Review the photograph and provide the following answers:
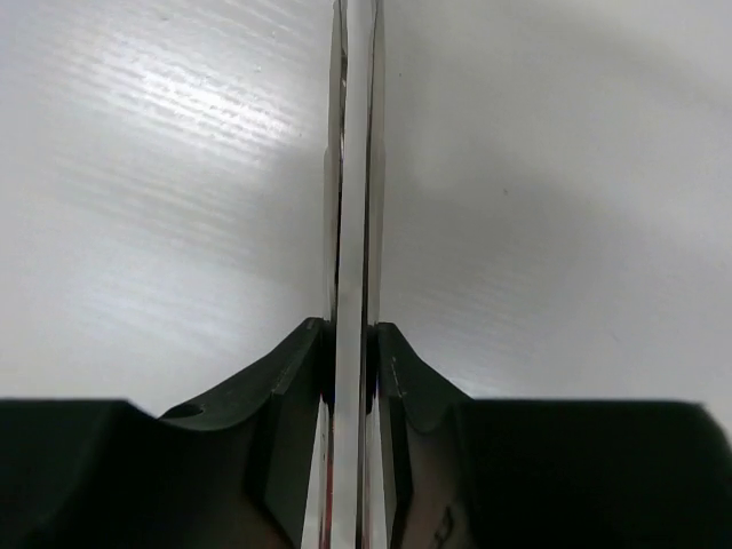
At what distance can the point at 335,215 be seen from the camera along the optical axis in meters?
0.156

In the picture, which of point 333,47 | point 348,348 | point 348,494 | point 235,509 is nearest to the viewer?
point 235,509

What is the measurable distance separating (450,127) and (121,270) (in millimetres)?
125

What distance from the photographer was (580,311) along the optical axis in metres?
0.176

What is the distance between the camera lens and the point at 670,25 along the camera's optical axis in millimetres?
141

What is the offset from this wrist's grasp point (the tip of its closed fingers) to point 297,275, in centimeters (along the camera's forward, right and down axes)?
(1.4, -1.9, -1.8)

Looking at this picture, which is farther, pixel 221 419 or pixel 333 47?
pixel 333 47

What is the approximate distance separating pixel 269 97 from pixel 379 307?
0.081m

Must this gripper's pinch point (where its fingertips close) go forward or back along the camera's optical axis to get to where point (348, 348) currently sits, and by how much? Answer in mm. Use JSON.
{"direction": "forward", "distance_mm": 19}

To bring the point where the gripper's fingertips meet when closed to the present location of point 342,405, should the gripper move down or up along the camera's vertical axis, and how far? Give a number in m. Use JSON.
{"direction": "down", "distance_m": 0.034}

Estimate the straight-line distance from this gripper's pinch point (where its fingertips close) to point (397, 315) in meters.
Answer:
0.029

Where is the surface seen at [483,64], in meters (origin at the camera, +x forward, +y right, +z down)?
(0.142, 0.037, -0.068)

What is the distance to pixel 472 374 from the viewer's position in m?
0.183

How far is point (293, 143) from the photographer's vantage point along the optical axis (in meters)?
0.147

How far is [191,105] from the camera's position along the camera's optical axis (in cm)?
14.2

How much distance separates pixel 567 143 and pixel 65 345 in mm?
197

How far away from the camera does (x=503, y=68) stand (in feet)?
0.468

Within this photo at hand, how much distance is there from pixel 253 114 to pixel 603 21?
0.114m

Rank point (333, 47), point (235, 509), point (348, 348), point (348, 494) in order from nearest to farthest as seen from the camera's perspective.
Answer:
point (235, 509)
point (333, 47)
point (348, 348)
point (348, 494)

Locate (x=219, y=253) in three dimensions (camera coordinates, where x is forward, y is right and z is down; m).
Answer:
(0.159, -0.052, -0.009)

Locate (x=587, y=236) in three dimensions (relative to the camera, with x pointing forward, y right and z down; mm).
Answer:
(165, 81, -16)

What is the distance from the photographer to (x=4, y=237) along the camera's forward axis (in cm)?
15.3

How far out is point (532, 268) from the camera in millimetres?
168

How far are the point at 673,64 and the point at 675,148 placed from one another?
2.7 centimetres

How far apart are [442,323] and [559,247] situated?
5.2cm

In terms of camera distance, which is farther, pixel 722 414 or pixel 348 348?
pixel 722 414

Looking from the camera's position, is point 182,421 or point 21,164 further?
point 21,164
